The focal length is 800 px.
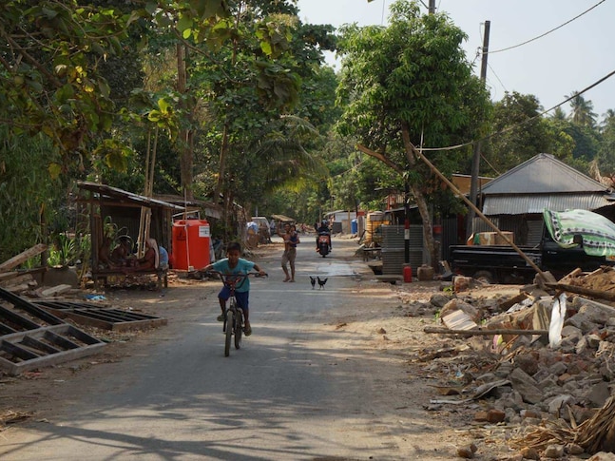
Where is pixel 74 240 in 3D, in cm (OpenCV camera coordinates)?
(-690, 28, 2370)

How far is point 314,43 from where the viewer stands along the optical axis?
23171mm

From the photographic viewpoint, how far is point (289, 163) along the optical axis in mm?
39504

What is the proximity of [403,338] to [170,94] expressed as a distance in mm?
5544

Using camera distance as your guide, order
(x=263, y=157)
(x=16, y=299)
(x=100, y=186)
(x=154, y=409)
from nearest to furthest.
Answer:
(x=154, y=409)
(x=16, y=299)
(x=100, y=186)
(x=263, y=157)

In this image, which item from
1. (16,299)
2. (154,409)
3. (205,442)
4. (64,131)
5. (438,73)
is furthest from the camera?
(438,73)

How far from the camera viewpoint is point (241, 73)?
12.6 m

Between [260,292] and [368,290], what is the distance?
319 cm

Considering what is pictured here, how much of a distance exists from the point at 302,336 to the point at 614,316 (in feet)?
16.0

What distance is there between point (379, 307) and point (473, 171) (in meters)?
8.44

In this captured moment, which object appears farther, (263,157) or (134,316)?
(263,157)

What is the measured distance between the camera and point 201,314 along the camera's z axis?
1656 centimetres

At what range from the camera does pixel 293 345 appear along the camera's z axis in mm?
12149

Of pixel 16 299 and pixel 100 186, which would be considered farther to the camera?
pixel 100 186

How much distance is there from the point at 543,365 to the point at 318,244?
110 feet

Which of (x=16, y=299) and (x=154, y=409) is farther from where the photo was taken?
(x=16, y=299)

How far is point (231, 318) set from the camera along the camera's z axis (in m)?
11.0

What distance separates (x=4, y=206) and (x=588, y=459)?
510 inches

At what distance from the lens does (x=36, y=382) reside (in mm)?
9232

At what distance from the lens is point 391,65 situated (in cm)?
2430

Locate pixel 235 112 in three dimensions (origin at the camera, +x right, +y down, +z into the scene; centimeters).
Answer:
(-193, -315, 2137)

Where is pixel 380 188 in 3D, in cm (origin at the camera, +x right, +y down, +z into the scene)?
(332, -190, 3621)

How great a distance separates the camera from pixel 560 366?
881cm
